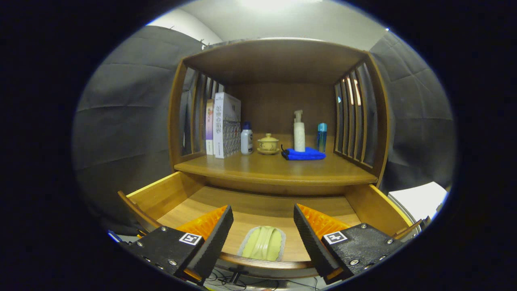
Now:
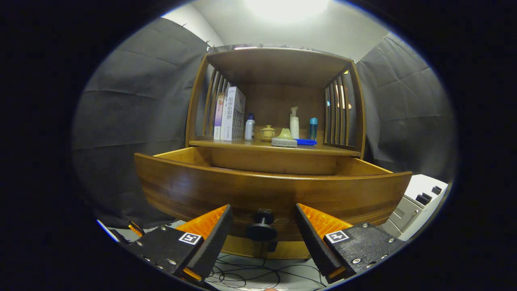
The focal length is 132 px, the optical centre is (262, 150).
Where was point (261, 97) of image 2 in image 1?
[260, 98]
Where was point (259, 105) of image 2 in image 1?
[257, 109]
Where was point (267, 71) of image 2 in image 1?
[262, 68]
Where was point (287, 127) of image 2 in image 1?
[291, 134]
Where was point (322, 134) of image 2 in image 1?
[332, 140]
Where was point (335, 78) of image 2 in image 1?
[347, 73]
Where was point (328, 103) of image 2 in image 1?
[339, 103]
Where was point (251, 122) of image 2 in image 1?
[247, 132]
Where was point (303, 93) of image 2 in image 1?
[308, 91]
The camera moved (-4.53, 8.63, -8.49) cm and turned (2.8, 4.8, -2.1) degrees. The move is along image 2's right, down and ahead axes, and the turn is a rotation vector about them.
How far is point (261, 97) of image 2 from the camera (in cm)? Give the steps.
Same point in image 1: (260, 98)
Lens distortion: too large to triangulate
Depth ≈ 66.7 cm
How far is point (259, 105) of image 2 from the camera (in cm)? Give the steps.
Same point in image 1: (257, 109)
Lens distortion: too large to triangulate
Depth ≈ 67.4 cm
